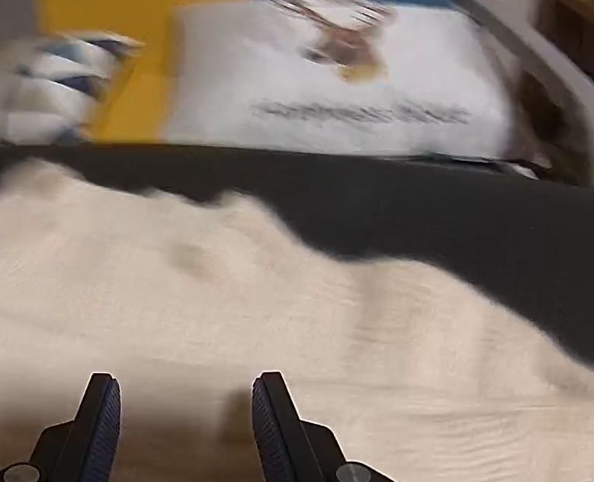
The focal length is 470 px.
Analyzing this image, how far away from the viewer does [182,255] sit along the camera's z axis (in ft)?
0.64

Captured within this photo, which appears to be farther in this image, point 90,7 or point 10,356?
point 90,7

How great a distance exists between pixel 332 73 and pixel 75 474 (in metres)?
0.56

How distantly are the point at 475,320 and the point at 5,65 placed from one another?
0.69 metres

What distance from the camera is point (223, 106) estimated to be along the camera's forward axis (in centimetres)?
56.1

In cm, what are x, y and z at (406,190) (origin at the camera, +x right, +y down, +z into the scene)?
(6.4, -2.9, 26.6)

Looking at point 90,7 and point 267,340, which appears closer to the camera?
point 267,340

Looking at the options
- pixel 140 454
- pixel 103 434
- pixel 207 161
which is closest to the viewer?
pixel 103 434

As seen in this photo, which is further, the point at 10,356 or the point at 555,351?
the point at 555,351

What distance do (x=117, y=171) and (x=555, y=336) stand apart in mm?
255

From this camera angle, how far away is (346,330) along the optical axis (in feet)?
0.58

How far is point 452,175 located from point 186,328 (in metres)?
0.20

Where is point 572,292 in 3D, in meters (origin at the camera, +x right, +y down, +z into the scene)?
(0.151, 0.024, 0.219)

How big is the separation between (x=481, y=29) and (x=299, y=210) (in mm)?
600

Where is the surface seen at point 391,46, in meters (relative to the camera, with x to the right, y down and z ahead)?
(0.138, -0.258, 0.585)

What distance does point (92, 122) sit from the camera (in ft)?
1.99

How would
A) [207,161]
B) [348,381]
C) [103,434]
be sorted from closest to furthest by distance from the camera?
[103,434] → [348,381] → [207,161]

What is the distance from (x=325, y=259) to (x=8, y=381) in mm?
136

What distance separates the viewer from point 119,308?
169 mm

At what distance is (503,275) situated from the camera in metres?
0.22

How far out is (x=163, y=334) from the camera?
6.38 inches

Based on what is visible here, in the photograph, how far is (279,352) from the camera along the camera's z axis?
6.40 inches

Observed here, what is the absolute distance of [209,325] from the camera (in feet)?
0.56
